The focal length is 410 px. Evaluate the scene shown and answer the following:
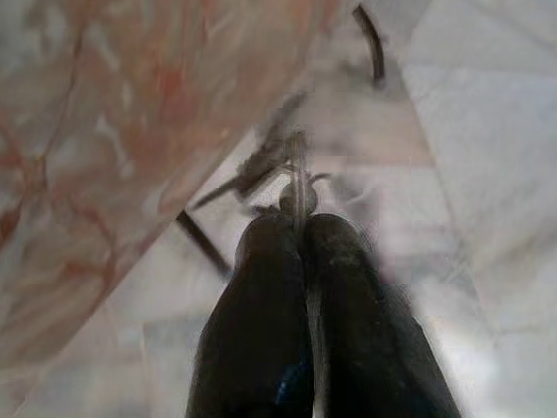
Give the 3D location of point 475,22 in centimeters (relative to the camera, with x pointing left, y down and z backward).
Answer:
(-43.2, -40.9, -86.2)

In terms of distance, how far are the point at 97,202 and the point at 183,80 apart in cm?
11.9

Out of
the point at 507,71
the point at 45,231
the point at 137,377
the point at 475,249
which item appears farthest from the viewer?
the point at 507,71

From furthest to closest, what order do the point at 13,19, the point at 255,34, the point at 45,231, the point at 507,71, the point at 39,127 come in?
1. the point at 507,71
2. the point at 255,34
3. the point at 45,231
4. the point at 39,127
5. the point at 13,19

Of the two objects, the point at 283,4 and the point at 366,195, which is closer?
the point at 283,4

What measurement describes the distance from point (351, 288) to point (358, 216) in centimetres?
71.1

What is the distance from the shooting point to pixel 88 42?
22.4 centimetres

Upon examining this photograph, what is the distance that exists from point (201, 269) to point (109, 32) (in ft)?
1.695

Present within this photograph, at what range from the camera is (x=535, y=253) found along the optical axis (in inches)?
29.35

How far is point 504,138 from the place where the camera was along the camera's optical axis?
2.634ft

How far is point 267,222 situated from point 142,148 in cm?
26.3

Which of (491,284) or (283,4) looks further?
(491,284)

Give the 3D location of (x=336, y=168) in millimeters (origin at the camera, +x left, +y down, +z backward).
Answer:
(-114, -80, -790)

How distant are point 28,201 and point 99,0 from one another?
135 mm

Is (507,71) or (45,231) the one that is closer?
(45,231)

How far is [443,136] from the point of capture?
31.66 inches

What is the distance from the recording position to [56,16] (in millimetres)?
200

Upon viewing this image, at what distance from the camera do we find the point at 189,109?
1.130ft

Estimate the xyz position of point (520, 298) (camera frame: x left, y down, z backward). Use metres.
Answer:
(-0.434, 0.160, -0.715)

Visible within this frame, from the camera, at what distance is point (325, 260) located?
0.072m

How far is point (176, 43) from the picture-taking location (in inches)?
11.08

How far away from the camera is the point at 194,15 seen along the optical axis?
28.0 centimetres

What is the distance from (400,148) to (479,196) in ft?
0.582
